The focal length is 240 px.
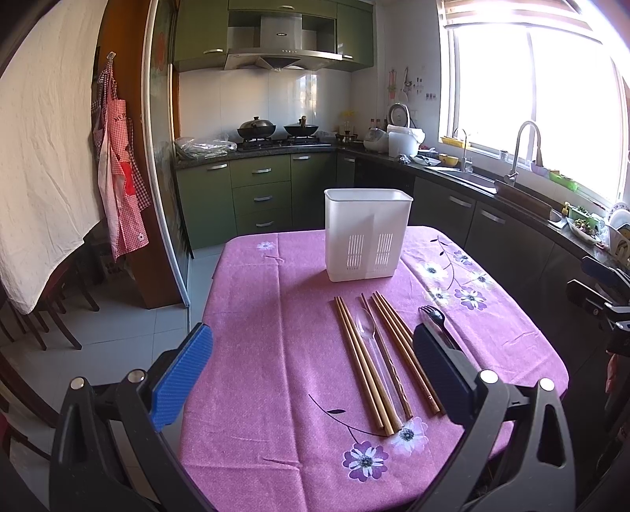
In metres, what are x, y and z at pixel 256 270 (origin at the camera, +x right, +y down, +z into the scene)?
(-0.108, 0.024, 0.469)

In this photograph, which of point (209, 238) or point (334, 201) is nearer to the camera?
point (334, 201)

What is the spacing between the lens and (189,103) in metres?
1.605

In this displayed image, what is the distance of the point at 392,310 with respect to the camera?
0.370 metres

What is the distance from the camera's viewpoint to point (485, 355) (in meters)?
0.275

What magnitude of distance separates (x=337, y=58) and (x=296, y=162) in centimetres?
99.8

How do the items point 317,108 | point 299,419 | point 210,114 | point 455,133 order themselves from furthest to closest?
point 317,108 → point 210,114 → point 455,133 → point 299,419

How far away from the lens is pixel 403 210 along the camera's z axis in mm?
373

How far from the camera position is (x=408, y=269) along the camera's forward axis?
1.568 ft

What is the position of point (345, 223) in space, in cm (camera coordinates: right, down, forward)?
(5.3, -5.6, 37.6)

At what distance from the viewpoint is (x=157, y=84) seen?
93.2cm

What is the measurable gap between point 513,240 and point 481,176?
680 mm

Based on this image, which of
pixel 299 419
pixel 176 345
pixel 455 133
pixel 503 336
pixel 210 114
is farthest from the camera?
pixel 210 114

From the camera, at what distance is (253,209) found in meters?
1.839

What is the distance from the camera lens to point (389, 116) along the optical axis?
5.348ft

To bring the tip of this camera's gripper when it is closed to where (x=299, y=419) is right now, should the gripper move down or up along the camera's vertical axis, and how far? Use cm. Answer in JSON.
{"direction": "down", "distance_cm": 14.3}

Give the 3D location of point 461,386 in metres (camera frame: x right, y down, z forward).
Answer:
(0.050, 0.043, 0.062)

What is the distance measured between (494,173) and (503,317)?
1.300 m

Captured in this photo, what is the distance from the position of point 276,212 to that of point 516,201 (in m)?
1.669

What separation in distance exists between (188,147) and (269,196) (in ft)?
2.444

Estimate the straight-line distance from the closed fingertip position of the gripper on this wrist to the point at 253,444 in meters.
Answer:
0.184

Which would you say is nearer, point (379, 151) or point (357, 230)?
point (357, 230)

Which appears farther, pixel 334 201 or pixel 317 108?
pixel 317 108

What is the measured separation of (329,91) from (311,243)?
2.236 meters

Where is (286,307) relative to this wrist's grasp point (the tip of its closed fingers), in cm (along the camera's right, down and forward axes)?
(-4.1, 4.4, 25.2)

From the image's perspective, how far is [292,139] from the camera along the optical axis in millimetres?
1943

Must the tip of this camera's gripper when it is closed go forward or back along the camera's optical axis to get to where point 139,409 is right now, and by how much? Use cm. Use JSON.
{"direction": "back", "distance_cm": 8.2}
